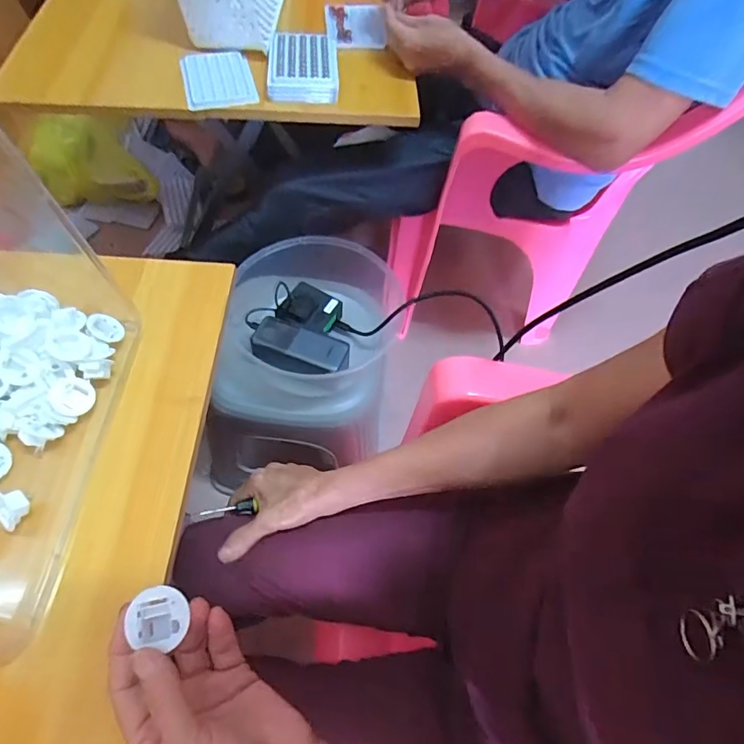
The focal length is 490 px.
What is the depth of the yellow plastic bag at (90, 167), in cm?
120.9
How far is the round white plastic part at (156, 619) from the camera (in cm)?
26.4
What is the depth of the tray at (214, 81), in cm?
70.1
